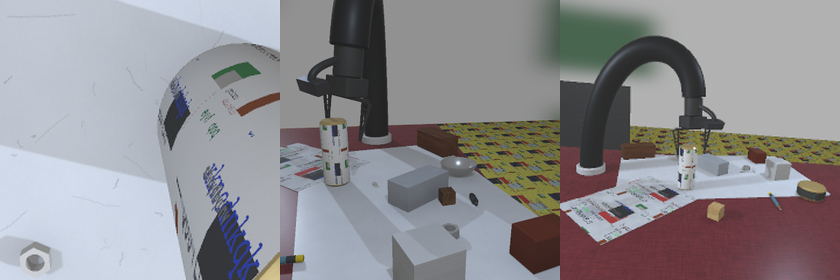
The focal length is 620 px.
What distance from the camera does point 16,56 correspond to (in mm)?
195

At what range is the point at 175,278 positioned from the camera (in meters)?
0.22

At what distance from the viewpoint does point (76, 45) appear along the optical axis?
7.64 inches

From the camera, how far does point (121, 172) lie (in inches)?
8.13
